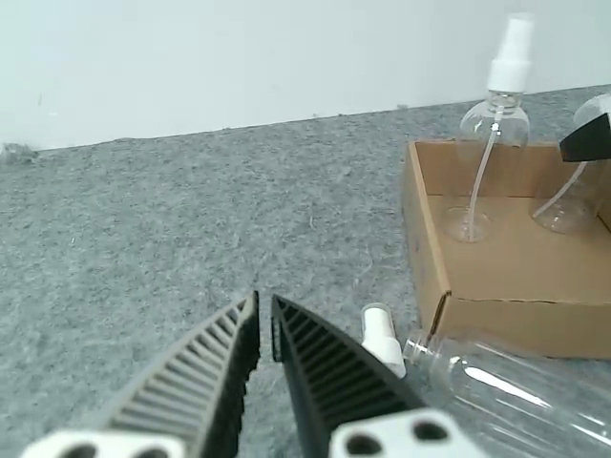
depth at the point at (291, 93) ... 41.7 centimetres.
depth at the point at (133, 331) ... 25.0 centimetres.
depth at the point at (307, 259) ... 28.2 centimetres.
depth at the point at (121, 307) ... 26.2 centimetres.
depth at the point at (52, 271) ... 28.7 centimetres.
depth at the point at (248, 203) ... 32.6 centimetres.
